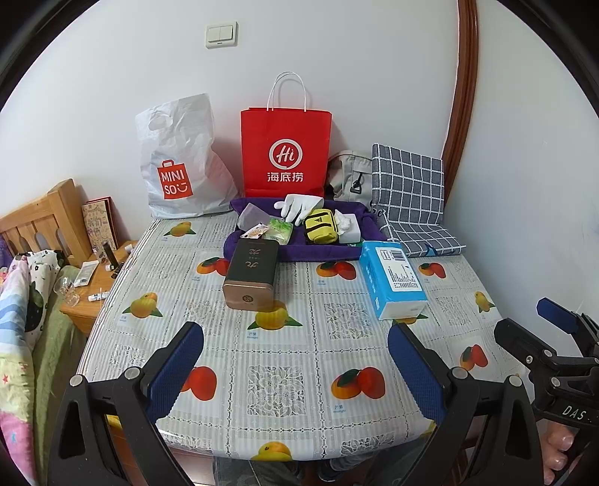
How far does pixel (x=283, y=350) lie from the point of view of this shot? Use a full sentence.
The distance between the camera and pixel (x=283, y=350) comes out to 0.328 metres.

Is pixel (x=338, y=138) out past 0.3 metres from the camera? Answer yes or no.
Yes.

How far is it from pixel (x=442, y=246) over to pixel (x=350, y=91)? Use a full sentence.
Pixel (x=442, y=246) and pixel (x=350, y=91) are 0.518 metres apart.

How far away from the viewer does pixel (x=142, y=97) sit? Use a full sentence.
From the viewpoint of this photo, pixel (x=142, y=97) is 0.455 metres away.

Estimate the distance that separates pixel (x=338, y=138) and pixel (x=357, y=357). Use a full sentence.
Taking depth into account, pixel (x=338, y=138) and pixel (x=357, y=357) are 0.619 metres apart.

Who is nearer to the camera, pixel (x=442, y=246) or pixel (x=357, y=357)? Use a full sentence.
Depth-wise, of pixel (x=442, y=246) and pixel (x=357, y=357), the nearer is pixel (x=357, y=357).

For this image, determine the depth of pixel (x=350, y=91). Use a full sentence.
The distance between the camera and pixel (x=350, y=91) comes out to 0.539 metres.

